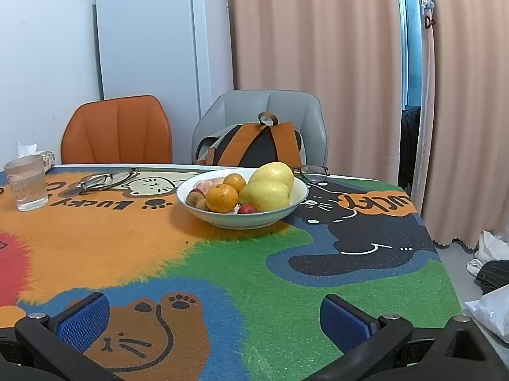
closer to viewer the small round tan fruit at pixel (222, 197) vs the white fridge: The small round tan fruit
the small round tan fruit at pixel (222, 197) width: 4 cm
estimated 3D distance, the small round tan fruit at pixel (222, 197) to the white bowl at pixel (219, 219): 3 cm
